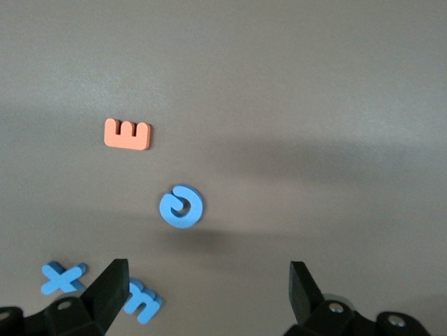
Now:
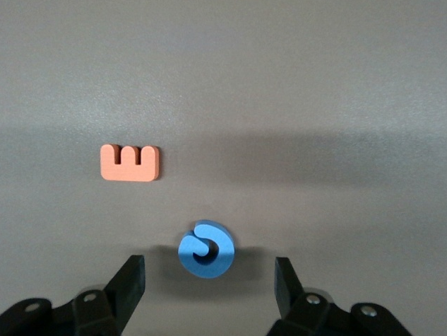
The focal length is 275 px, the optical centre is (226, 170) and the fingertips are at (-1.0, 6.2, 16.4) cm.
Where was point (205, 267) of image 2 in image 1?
[179, 218]
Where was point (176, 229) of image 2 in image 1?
[159, 189]
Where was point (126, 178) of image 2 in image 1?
[123, 146]
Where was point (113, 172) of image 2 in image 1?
[113, 140]
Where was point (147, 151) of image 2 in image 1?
[142, 127]
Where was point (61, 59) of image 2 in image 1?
[78, 47]
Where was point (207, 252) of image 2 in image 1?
[182, 207]
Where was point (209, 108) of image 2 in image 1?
[192, 98]
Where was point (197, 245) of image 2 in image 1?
[174, 201]
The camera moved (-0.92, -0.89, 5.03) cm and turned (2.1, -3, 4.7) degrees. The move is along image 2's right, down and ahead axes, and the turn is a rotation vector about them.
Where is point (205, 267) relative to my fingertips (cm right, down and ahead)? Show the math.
Match in image 1: (179, 218)
Lens distortion: small
Corrected for the turn = (179, 218) rotated by (-2.1, 3, -4.7) degrees = (198, 231)
Parallax in y = 231 - 267 = -36 px
Pixels from centre = 231 - 170 = 61 px
Depth = (focal length * move down - pixels from centre * move ahead) / parallax = (275 * (-0.89) - 61 * 5.03) / (-36) = (-244.75 - 306.83) / (-36) = -551.58 / (-36) = 15.3 cm
Right of the camera = (x - centre x) * depth / focal length = (205 - 226) * 15.3 / 275 = -1.2 cm
Down from the camera = (y - centre y) * depth / focal length = (267 - 170) * 15.3 / 275 = 5.4 cm
From the fingertips = (right, down, depth) - fingertips = (-1.2, 5.4, 15.3) - (-1.0, 6.2, 16.4) = (-0.2, -0.8, -1.1) cm
Would closing now pinch that exact spot? yes
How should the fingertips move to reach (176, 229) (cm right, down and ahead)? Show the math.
Match in image 1: (159, 189)
Lens distortion: small
Corrected for the turn = (159, 189) rotated by (-2.1, 3, -4.7) degrees = (176, 204)
Parallax in y = 204 - 229 = -25 px
Pixels from centre = 204 - 170 = 34 px
Depth = (focal length * move down - pixels from centre * move ahead) / parallax = (275 * (-0.89) - 34 * 5.03) / (-25) = (-244.75 - 171.02) / (-25) = -415.77 / (-25) = 16.6 cm
Right of the camera = (x - centre x) * depth / focal length = (176 - 226) * 16.6 / 275 = -3.0 cm
Down from the camera = (y - centre y) * depth / focal length = (229 - 170) * 16.6 / 275 = 3.6 cm
From the fingertips = (right, down, depth) - fingertips = (-3.0, 3.6, 16.6) - (-1.0, 6.2, 16.4) = (-2.0, -2.6, 0.2) cm
Would closing now pinch that exact spot? no
